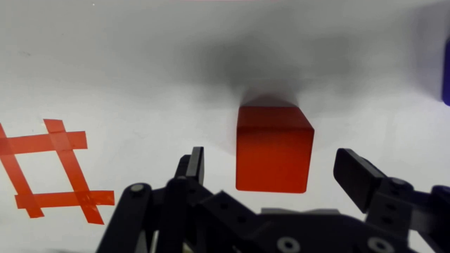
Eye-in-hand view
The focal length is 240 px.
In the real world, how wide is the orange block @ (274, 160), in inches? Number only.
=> 1.9
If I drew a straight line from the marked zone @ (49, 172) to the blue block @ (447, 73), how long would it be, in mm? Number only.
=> 358
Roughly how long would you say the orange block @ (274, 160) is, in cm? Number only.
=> 7.6
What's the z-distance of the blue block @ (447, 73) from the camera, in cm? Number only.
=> 17.6
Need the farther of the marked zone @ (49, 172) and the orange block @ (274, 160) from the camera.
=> marked zone
